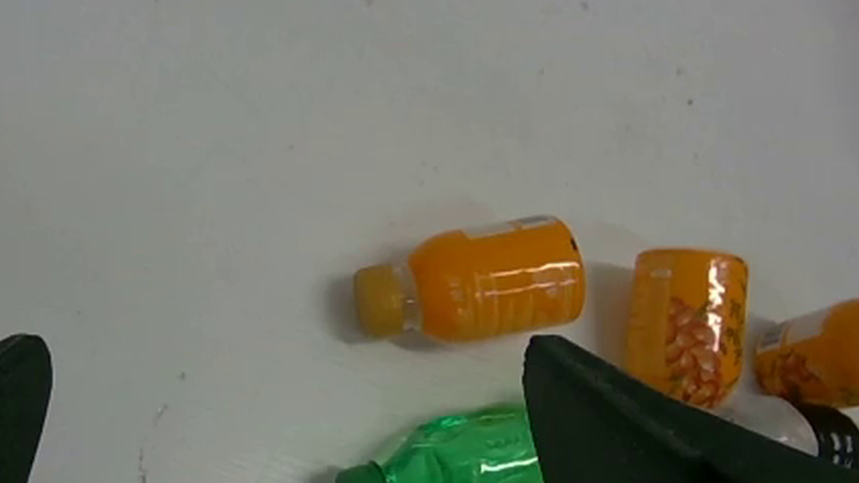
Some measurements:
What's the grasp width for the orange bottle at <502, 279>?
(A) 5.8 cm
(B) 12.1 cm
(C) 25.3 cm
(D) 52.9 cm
(A)
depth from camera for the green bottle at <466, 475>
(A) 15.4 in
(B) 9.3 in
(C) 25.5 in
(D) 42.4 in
(A)
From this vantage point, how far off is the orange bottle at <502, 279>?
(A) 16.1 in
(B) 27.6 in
(A)
